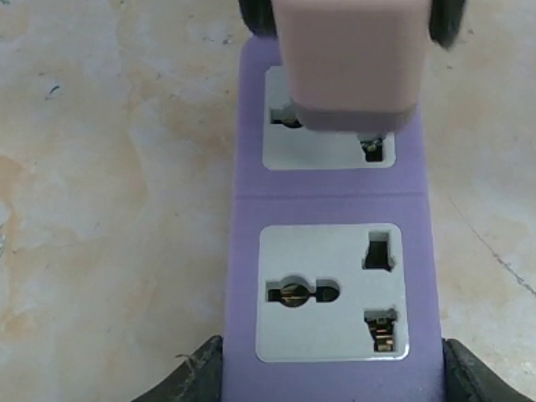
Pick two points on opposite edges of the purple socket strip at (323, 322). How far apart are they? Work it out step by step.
Physical size ≈ 4.7 cm
Opposite edges: (226, 322), (439, 322)
Apparent size = 439 - 226 = 213 px
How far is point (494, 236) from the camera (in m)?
0.18
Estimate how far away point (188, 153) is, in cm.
18.8
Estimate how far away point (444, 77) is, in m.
0.20
